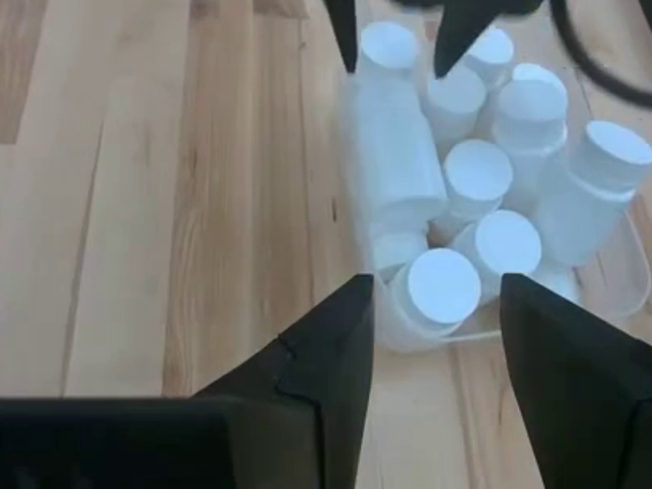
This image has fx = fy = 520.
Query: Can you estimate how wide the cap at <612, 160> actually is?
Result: 3.6 cm.
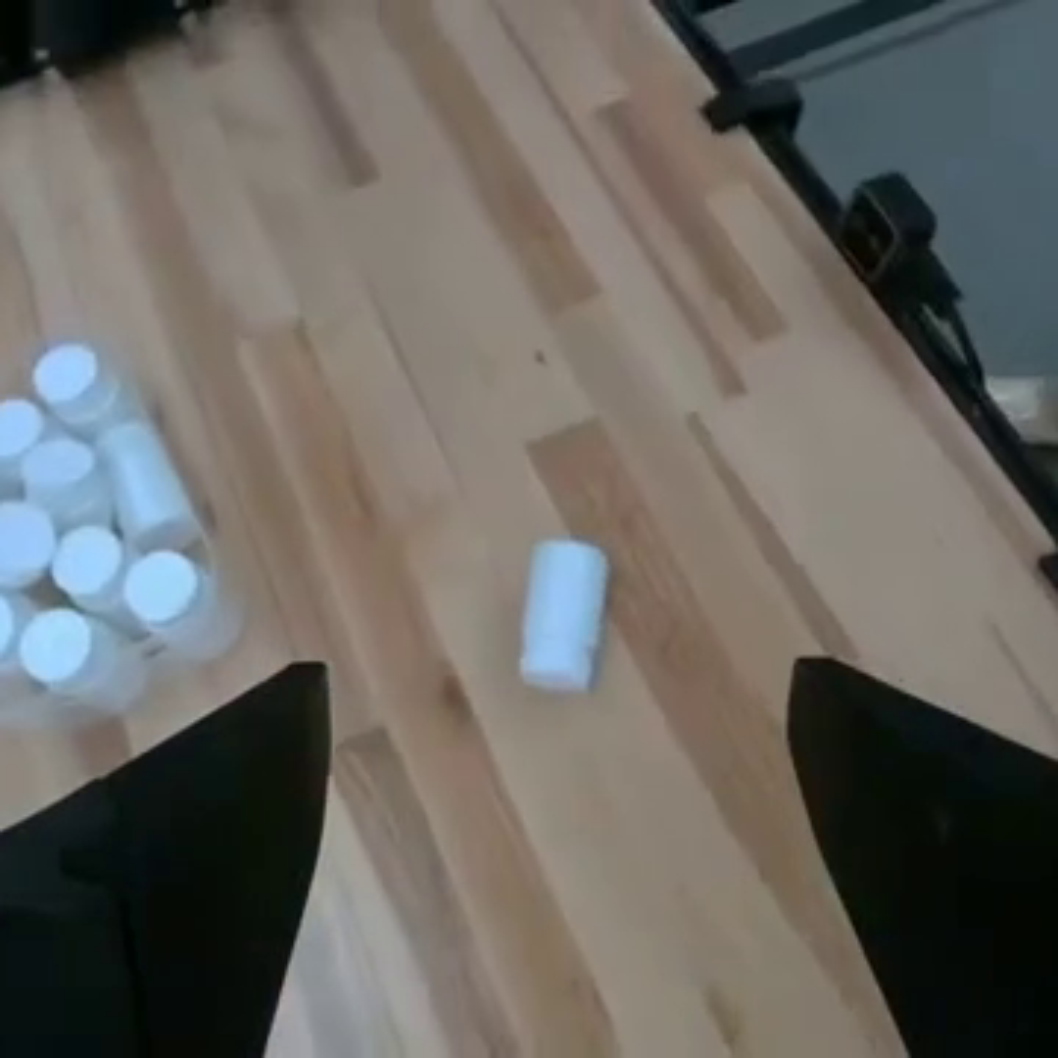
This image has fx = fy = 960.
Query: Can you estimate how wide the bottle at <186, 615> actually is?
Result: 3.9 cm.
